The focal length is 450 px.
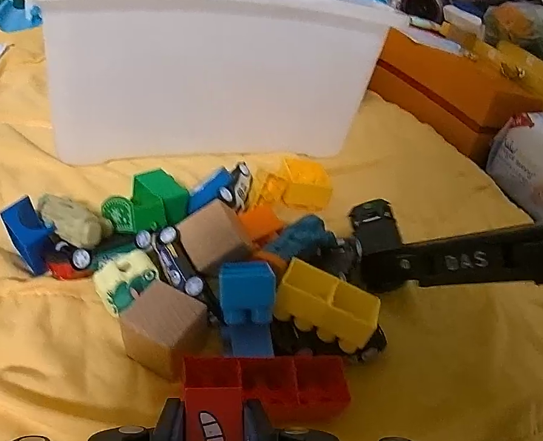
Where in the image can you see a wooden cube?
(162, 327)

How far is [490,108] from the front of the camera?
43.8cm

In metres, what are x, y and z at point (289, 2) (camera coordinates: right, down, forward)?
(0.015, -0.142, 0.269)

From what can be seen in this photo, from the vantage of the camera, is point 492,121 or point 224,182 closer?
point 224,182

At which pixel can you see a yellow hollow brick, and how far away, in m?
[326, 304], 0.208 m

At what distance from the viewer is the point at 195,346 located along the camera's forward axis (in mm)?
195

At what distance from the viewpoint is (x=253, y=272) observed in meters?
0.205

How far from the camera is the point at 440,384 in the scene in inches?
8.84

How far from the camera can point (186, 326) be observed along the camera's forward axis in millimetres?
188

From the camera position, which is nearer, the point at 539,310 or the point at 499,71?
the point at 539,310

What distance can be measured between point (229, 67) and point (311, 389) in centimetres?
21.8

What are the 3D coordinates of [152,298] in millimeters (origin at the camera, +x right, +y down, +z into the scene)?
(-54, 35, 197)

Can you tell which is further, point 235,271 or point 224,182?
point 224,182

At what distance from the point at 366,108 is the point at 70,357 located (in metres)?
0.413

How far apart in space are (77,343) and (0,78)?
0.354m

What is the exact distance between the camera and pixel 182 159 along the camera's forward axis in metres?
0.338

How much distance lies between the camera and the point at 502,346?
25.7cm

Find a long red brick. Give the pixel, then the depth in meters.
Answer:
[281, 384], 0.187 meters

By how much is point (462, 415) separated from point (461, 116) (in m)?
0.357

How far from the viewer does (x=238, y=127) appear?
341 mm
